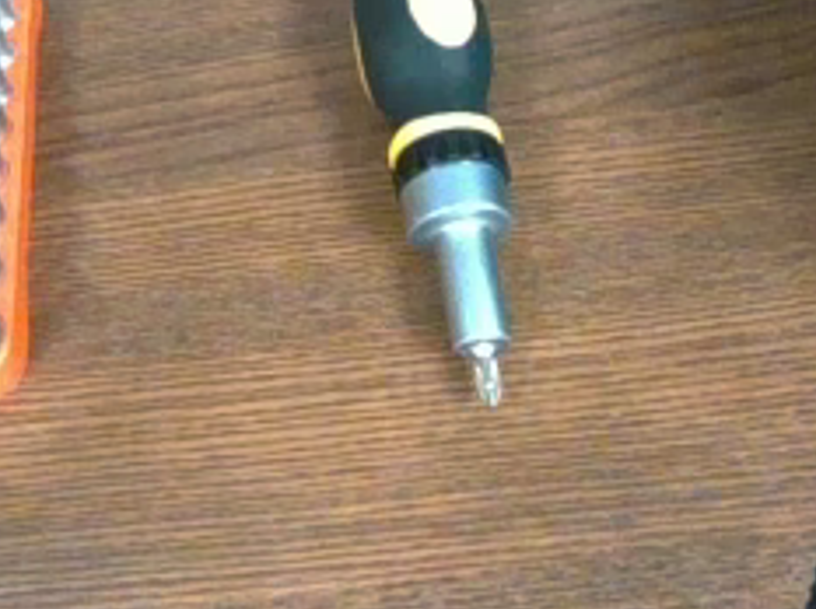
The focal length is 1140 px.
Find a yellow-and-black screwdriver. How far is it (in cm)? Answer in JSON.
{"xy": [418, 8], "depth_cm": 24.8}
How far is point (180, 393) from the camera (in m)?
0.236
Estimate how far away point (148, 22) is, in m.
0.298
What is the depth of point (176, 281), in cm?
25.1
